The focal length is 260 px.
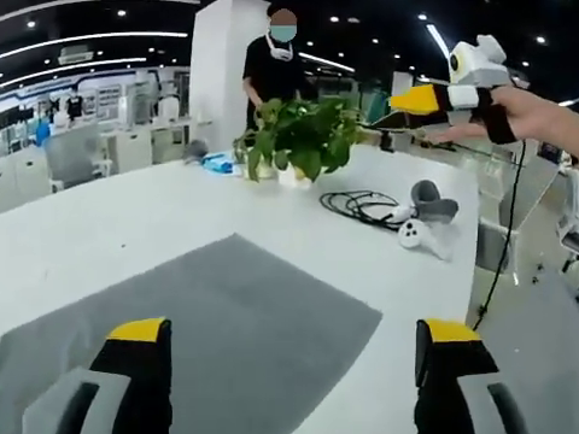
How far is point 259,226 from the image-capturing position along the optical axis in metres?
0.579

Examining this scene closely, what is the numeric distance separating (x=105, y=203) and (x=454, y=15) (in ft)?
15.012

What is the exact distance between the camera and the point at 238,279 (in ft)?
1.341

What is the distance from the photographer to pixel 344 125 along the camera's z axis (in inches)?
27.75

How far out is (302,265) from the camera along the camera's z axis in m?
0.456

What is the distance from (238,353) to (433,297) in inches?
12.90

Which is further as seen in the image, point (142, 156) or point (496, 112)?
point (142, 156)

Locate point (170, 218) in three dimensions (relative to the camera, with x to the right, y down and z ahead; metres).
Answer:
(-0.292, 0.007, 0.582)

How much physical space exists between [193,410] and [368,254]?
415mm

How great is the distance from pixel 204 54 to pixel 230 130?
134.7cm

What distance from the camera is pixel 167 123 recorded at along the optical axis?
2530 millimetres

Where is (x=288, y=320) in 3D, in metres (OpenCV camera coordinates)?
(-0.002, 0.143, 0.336)

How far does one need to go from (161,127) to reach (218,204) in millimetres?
2346

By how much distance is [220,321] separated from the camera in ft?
1.063

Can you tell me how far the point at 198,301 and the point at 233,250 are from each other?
0.491 ft

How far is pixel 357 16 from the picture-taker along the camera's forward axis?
3.198 metres

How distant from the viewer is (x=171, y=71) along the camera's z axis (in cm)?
545.1

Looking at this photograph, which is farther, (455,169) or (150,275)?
(455,169)

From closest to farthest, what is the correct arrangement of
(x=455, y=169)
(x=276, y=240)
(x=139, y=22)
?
(x=276, y=240) < (x=455, y=169) < (x=139, y=22)

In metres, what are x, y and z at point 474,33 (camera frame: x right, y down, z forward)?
(3.067, -3.076, 2.565)

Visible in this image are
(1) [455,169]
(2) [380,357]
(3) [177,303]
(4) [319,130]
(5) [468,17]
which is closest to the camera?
(2) [380,357]

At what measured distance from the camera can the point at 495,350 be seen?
1.025m

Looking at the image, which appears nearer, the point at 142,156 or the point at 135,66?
the point at 142,156
